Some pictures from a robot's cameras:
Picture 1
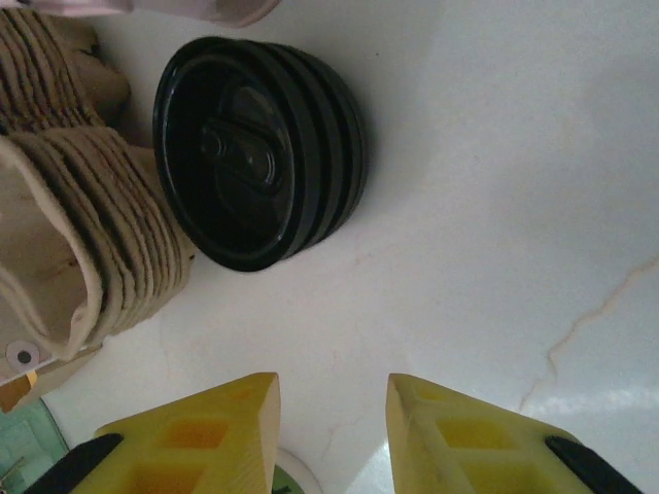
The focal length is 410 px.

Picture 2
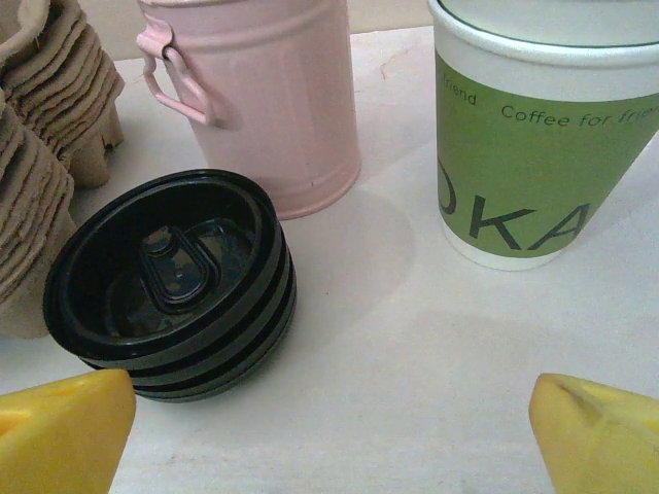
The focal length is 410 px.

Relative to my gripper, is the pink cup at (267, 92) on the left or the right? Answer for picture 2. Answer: Pretty sure it's left.
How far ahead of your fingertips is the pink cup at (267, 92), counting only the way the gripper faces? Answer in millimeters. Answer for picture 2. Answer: I'd say 111 mm.
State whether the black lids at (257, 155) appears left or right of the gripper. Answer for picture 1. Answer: It's left for the black lids at (257, 155).
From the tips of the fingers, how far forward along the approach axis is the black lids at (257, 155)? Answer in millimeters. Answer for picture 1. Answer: 100 mm from the fingertips.
